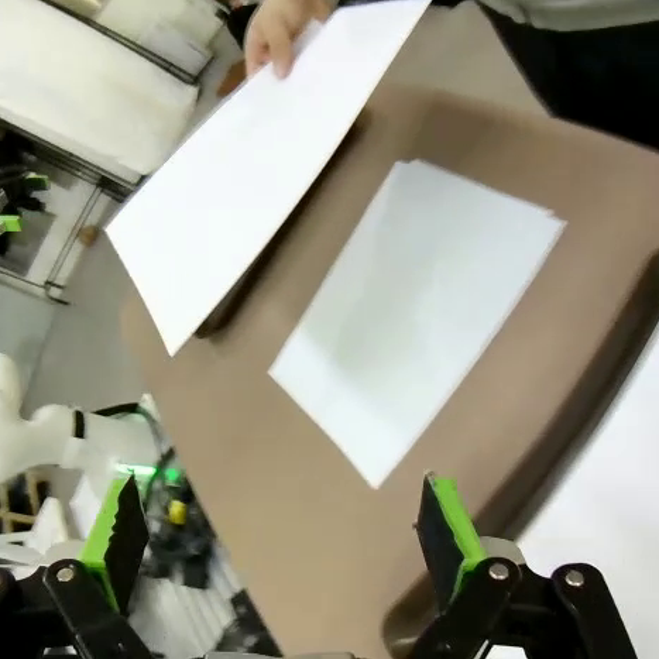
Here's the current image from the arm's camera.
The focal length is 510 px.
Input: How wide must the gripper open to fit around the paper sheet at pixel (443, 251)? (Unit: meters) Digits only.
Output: 0.295
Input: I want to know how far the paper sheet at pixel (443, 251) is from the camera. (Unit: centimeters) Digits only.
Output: 47.5
